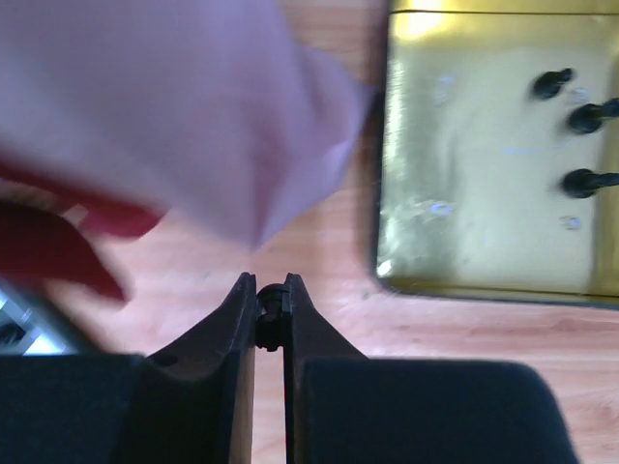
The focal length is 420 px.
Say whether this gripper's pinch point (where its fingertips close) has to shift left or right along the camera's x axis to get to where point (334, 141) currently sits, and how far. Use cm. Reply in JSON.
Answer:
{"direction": "right", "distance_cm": 2.5}

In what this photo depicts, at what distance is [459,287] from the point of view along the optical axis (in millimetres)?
262

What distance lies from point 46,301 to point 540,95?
338mm

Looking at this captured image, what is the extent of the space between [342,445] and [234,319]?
2.77 inches

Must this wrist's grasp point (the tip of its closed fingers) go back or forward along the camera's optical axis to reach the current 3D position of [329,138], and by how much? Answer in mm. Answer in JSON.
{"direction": "forward", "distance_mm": 63}

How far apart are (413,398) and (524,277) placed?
10.23 inches

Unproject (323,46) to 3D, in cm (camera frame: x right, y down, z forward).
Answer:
(0.9, -11.8, 26.5)

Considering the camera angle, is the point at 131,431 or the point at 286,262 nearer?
the point at 131,431

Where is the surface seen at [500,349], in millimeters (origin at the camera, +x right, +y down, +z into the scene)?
(119, 73, 263)

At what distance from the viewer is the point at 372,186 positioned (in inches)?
10.39

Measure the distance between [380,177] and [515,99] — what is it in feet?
0.308

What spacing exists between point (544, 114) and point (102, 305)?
0.307 meters

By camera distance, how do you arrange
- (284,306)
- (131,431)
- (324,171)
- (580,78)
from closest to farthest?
(131,431), (284,306), (324,171), (580,78)

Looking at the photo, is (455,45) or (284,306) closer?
(284,306)

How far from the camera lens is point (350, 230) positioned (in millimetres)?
265

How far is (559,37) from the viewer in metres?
0.256

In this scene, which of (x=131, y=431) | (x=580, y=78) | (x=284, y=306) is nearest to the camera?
(x=131, y=431)

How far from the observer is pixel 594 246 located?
258 millimetres

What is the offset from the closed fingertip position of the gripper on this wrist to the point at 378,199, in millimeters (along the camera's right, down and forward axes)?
(56, -39, 115)

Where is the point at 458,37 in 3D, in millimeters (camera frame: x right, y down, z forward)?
(92, -120, 258)

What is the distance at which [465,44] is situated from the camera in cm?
25.8

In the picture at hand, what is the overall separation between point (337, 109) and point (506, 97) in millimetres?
113

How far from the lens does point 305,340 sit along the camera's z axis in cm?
8.5

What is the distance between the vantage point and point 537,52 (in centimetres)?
25.6

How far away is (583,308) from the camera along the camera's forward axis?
0.856ft

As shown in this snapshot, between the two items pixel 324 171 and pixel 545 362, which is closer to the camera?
pixel 324 171

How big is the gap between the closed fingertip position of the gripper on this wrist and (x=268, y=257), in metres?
0.119
